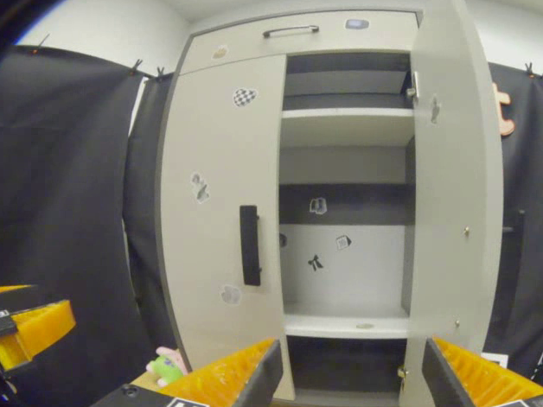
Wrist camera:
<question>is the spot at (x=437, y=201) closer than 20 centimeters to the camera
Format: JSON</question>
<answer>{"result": false}</answer>
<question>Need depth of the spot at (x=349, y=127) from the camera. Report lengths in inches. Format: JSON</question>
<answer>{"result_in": 20.8}</answer>
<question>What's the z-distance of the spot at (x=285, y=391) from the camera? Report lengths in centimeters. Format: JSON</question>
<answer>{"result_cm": 50.7}</answer>
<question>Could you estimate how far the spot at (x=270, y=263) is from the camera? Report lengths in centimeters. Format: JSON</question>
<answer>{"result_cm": 47.0}</answer>
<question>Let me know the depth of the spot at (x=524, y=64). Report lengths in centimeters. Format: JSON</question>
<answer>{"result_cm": 73.6}</answer>
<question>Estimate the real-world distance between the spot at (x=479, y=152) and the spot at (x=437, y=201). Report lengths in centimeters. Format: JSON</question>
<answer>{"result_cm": 13.7}</answer>
